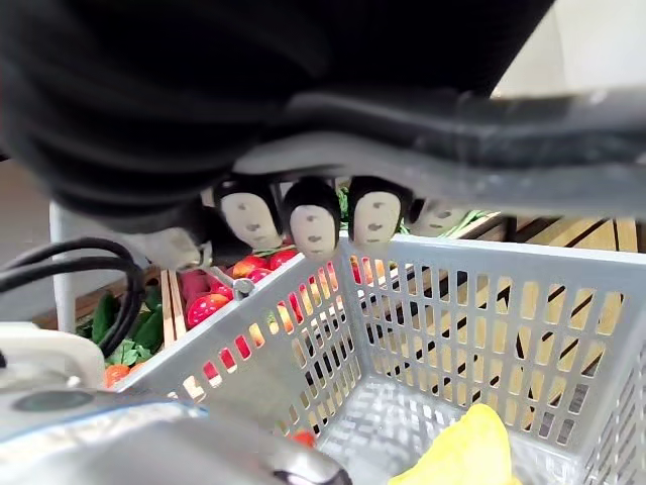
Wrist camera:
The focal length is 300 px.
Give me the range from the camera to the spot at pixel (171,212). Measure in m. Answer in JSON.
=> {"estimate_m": 0.073}
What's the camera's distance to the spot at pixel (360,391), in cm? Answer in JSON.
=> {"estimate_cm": 33.3}
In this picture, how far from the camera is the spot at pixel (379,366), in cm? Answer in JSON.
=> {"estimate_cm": 34.0}
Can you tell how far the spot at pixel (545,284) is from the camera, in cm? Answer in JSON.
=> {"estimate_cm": 20.5}
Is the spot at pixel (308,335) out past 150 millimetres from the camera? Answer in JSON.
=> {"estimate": true}
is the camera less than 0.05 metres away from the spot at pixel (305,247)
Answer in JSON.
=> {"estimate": false}
